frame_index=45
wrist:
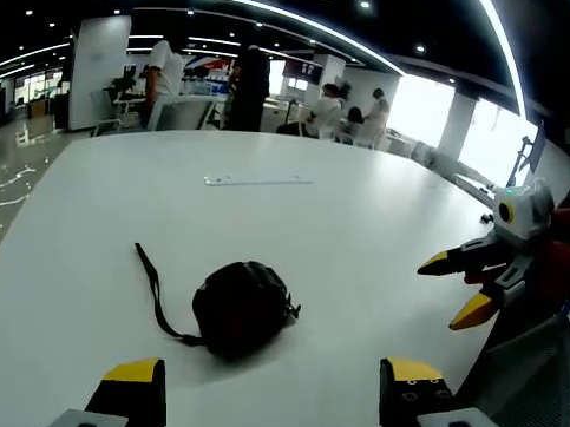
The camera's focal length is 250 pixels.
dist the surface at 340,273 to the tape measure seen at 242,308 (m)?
roughly 0.200 meters
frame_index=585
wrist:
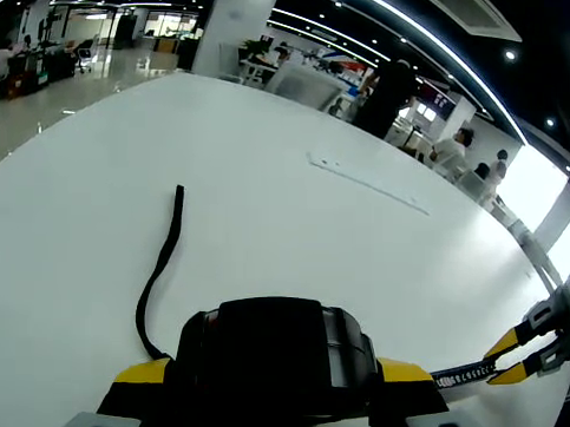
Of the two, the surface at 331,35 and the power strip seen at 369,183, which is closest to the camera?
the power strip seen at 369,183
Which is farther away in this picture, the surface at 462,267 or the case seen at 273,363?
the surface at 462,267
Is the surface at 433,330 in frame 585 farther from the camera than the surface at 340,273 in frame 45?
no
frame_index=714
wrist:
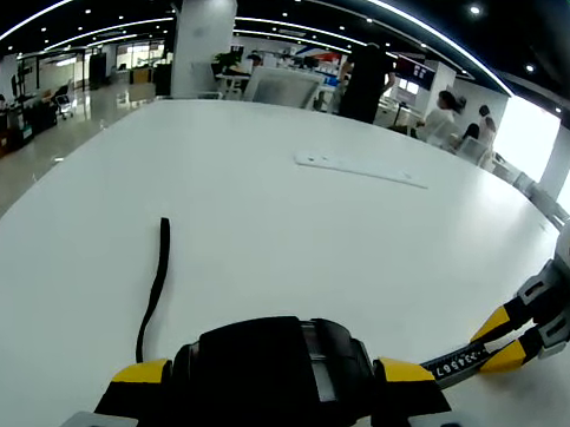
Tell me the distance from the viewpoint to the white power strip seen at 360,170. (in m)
roughly 0.433 meters
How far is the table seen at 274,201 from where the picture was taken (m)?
roughly 0.303 meters
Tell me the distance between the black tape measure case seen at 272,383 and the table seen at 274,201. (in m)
roughly 0.249 meters
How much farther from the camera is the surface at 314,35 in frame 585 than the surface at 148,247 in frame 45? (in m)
4.279 meters
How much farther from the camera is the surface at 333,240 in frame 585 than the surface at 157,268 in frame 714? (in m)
0.070 meters
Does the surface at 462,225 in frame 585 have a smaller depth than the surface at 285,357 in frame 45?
no
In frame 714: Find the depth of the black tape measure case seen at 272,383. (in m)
roughly 0.064 meters
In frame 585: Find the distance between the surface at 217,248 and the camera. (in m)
roughly 0.201 meters
